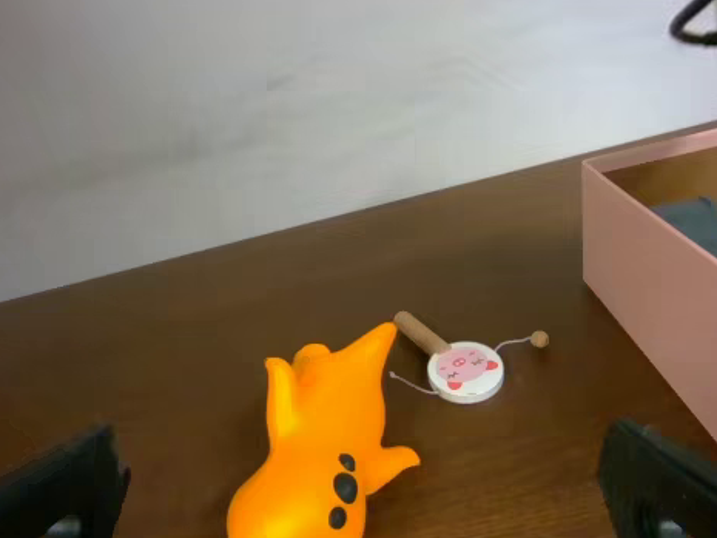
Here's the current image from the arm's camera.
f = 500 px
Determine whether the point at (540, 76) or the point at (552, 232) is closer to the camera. the point at (552, 232)
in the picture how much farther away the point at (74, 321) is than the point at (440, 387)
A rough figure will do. 23 centimeters
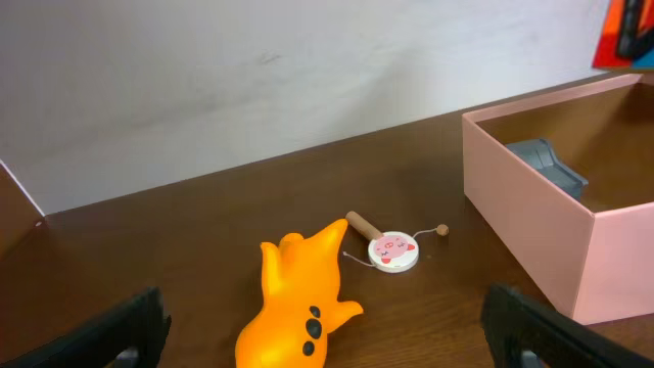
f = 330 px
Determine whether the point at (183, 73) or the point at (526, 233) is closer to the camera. the point at (526, 233)
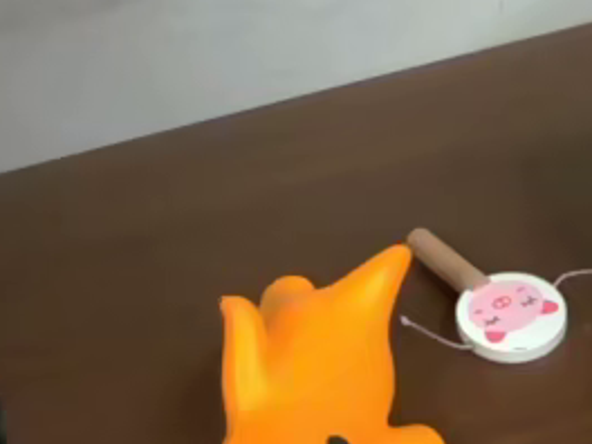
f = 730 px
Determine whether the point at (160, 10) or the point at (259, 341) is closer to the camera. the point at (259, 341)
